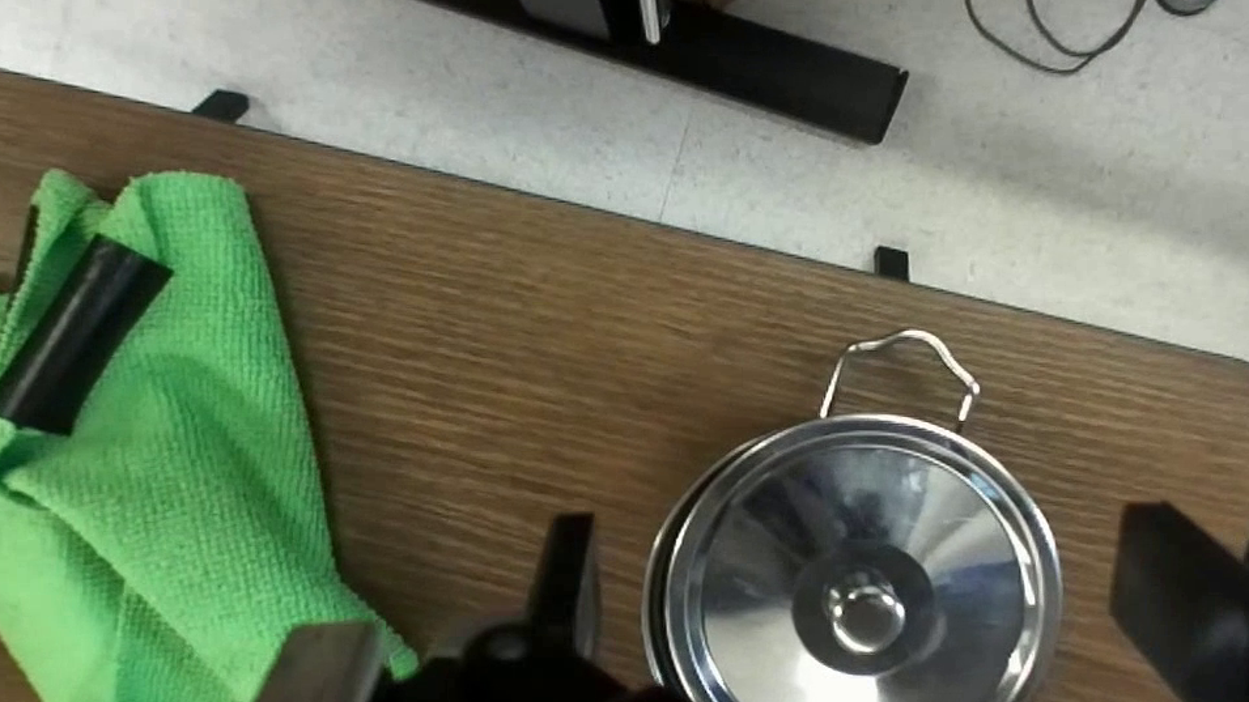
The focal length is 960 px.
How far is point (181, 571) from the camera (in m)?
0.237
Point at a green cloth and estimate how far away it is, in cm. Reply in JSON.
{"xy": [139, 527], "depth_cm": 23.4}
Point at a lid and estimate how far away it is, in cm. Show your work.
Location: (859, 579)
Edges: (703, 485), (1024, 699)
Size in pixels = √((1024 − 703)² + (699 − 485)²) = 386 px
Physical size ≈ 10.7 cm
Depth = focal length × physical size / size in pixels = 960 × 10.7 / 386 = 26.6 cm
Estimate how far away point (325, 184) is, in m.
0.266
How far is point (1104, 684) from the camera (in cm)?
27.5
